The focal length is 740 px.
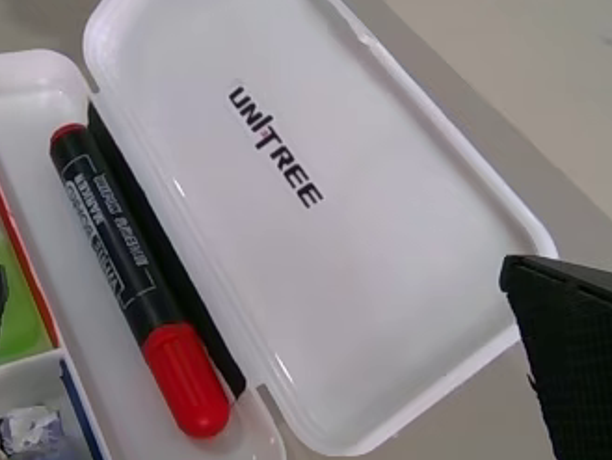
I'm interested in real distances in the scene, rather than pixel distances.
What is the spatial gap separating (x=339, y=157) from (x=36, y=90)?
0.472 feet

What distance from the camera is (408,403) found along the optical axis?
19.7 cm

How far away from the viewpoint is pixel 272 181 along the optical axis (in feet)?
0.79

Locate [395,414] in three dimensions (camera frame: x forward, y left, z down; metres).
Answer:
(0.197, -0.023, 0.048)

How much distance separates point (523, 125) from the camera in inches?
16.05

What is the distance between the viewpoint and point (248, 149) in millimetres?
248

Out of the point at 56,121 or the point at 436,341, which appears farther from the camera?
the point at 56,121

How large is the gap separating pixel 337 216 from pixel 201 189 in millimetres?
56

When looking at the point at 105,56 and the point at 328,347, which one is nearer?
the point at 328,347

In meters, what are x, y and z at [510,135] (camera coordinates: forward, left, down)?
(0.399, -0.104, -0.049)

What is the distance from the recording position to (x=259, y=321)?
23.1cm

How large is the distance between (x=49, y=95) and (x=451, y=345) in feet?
0.65

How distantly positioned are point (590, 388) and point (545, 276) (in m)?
0.02

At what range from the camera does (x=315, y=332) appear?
222 mm

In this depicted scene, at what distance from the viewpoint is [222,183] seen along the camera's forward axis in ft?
0.83

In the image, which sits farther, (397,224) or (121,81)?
(121,81)

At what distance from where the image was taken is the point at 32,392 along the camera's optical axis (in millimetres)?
212
